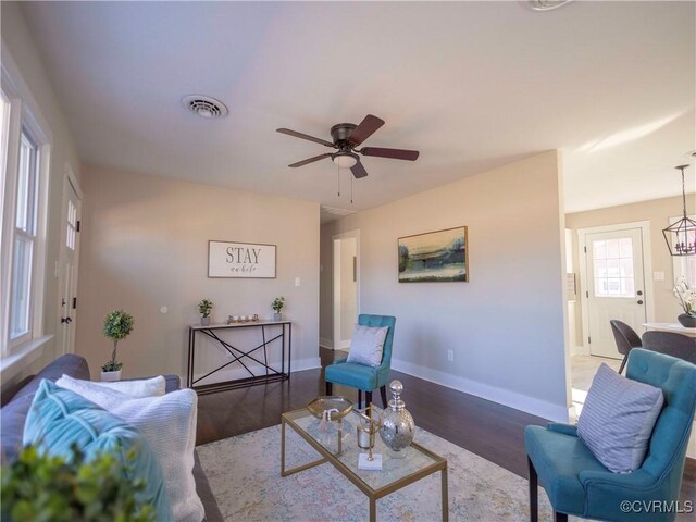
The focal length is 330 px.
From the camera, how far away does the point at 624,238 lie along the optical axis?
17.0 feet

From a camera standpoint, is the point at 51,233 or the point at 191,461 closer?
the point at 191,461

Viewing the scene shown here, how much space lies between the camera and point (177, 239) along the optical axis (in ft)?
13.0

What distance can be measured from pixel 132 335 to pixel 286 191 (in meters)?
2.47

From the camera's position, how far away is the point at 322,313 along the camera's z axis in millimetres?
6590

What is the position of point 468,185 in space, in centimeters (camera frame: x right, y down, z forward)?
(142, -89, 389)

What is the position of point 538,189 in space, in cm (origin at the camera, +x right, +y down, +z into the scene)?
(186, -69, 321)

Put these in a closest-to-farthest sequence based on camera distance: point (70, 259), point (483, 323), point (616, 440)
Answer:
1. point (616, 440)
2. point (70, 259)
3. point (483, 323)

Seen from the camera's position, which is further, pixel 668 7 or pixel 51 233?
pixel 51 233

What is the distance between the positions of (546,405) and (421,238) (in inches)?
90.7

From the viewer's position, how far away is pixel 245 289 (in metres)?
4.40

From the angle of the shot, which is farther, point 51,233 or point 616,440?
point 51,233

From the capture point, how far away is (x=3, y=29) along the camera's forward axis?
1331mm

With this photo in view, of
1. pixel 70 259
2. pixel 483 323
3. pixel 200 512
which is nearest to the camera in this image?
pixel 200 512

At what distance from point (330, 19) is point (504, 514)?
2.64 m

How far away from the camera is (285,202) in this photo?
4773 millimetres

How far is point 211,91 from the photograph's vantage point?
7.06 feet

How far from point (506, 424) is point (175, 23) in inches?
144

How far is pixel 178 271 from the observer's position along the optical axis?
3.95m

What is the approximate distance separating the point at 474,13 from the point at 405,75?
0.51 metres

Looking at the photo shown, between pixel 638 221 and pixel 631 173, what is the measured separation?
1805mm

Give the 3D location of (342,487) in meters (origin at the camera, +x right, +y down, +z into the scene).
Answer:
(-0.04, 1.35, 1.97)

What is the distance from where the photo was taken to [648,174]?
3.78 meters
